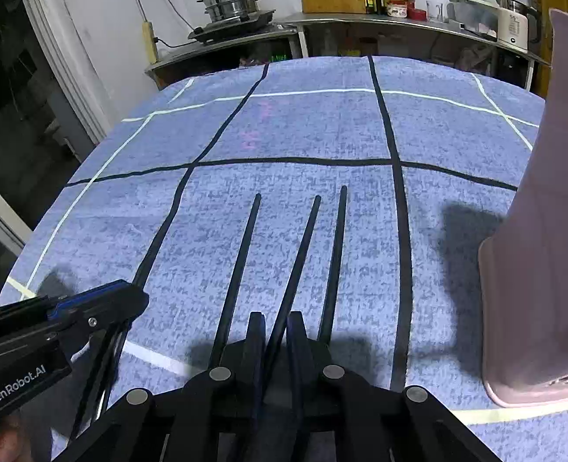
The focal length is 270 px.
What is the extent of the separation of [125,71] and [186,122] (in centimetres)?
103.0

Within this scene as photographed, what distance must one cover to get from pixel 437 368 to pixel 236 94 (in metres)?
0.367

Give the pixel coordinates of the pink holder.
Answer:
(560,267)

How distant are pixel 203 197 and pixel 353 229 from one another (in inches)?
4.43

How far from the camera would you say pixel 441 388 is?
88 millimetres

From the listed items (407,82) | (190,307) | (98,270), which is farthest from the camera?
(407,82)

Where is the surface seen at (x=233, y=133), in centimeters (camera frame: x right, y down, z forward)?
(-4.9, -9.7, 25.2)

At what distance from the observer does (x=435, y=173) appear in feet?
0.549

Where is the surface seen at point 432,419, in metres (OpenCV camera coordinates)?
(0.041, 0.049, 0.051)

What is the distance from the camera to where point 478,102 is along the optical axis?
0.246 metres

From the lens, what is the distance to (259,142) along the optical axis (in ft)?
0.757

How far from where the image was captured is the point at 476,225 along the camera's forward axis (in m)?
0.137

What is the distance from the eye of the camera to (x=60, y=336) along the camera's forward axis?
79 mm

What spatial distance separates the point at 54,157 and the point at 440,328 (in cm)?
380.1

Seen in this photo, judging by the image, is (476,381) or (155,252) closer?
(476,381)

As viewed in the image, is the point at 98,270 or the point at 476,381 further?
the point at 98,270

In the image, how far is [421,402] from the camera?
5.8 centimetres

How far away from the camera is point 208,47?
0.921 metres
